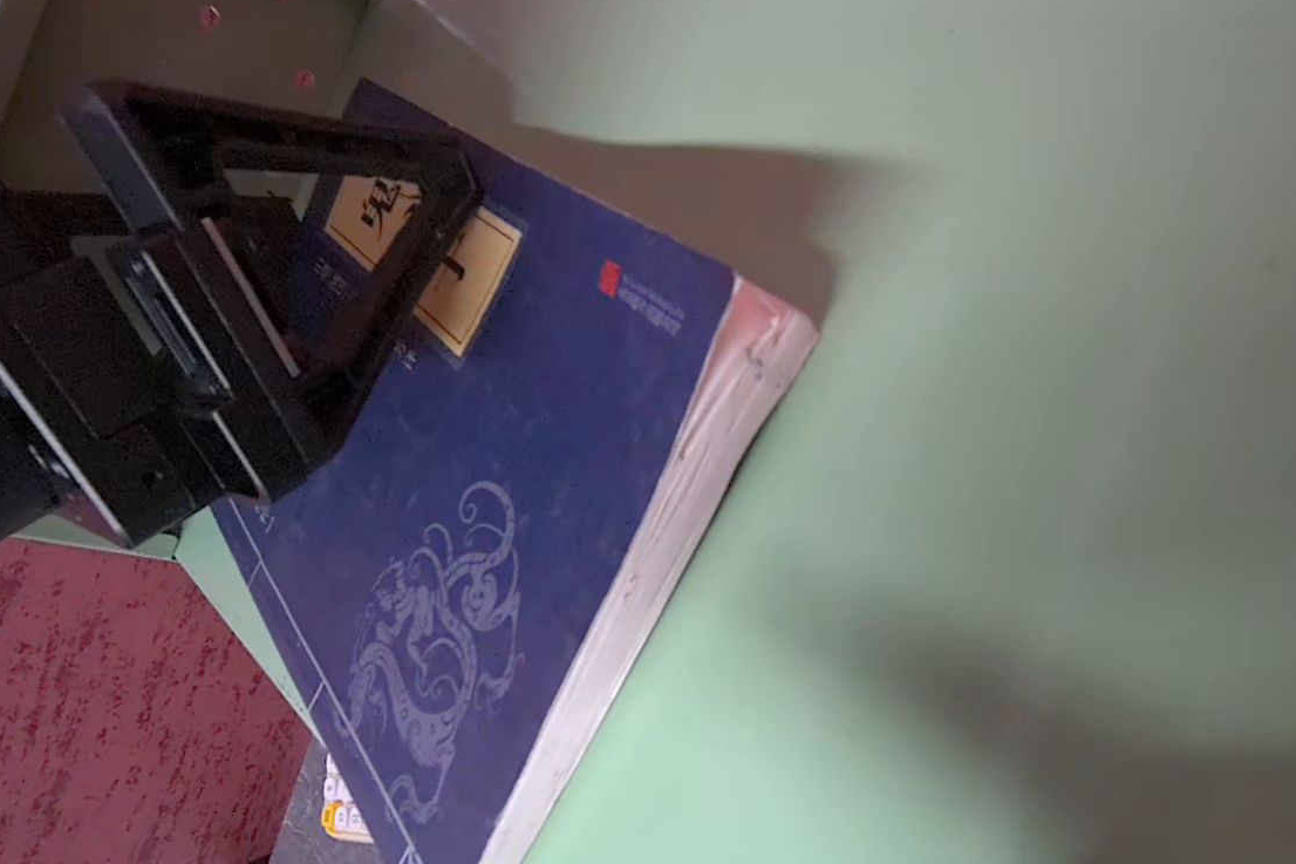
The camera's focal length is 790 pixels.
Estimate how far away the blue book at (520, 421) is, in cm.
16.7
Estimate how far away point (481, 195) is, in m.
0.19
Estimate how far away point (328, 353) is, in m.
0.15
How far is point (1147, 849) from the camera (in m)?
0.10
